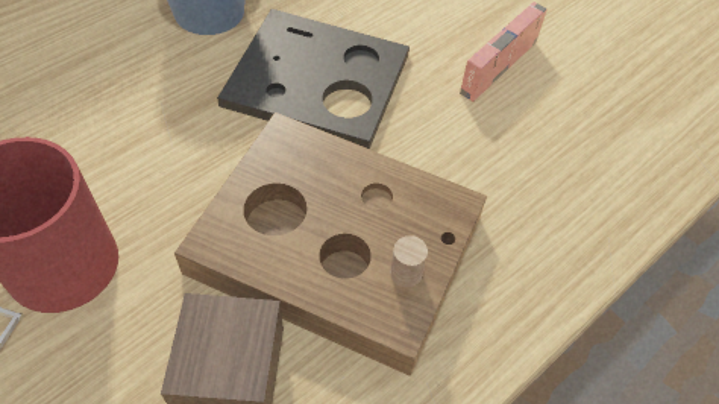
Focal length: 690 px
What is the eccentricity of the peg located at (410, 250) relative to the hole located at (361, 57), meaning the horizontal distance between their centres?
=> About 21.3 cm.
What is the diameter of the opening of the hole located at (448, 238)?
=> About 1.0 cm.
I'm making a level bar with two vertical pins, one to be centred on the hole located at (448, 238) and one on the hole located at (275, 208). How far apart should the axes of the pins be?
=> About 11.8 cm.
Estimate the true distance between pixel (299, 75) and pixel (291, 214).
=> About 13.3 cm.
